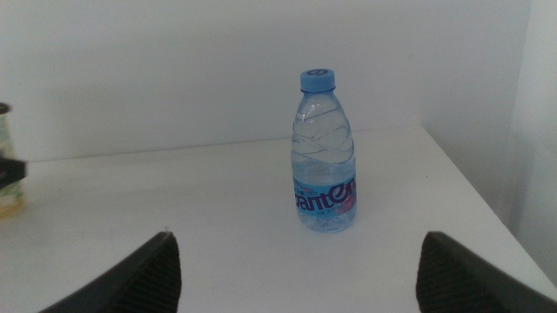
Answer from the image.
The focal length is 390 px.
<question>Depth reading at the surface at 65,33? (Unit: meters) Digits only.</question>
<answer>0.579</answer>
<question>From the camera, how far is the surface at 137,228? (Unit: meters) Digits only.</question>
<answer>0.458</answer>
<question>Find the depth of the surface at 22,271. (Unit: meters) Digits only.</question>
<answer>0.407</answer>
<question>Which is the more faraway one, the surface at 348,189 or the surface at 392,183?</question>
<answer>surface at 392,183</answer>
